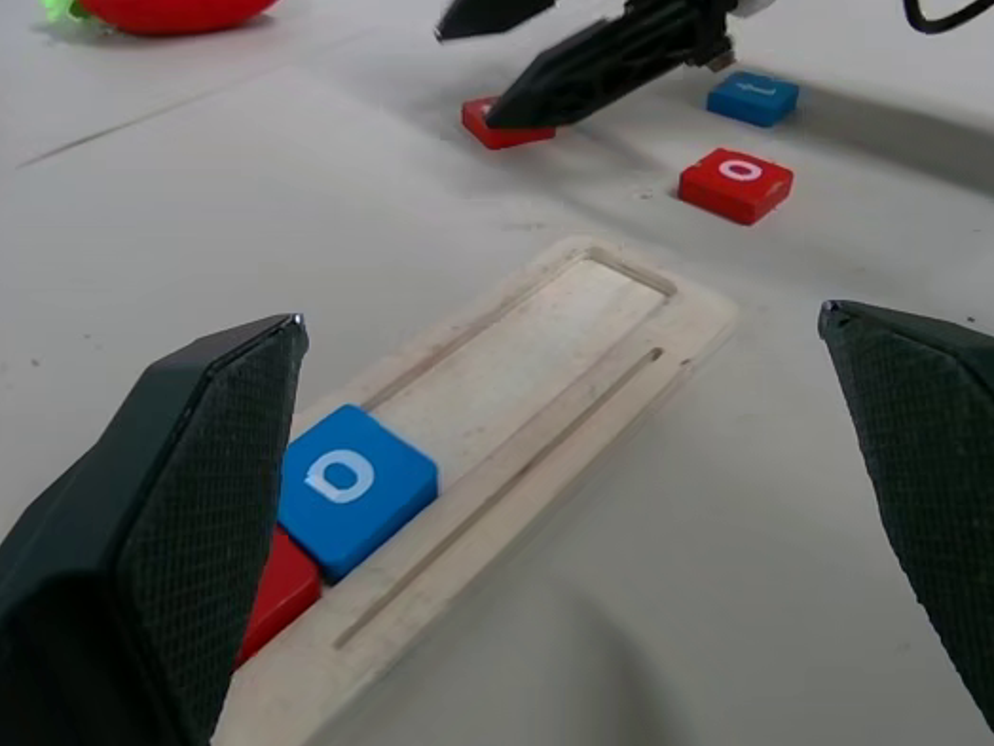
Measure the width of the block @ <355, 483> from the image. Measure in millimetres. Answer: Probably around 29 millimetres.
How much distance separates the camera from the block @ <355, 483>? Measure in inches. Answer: About 6.1 inches.
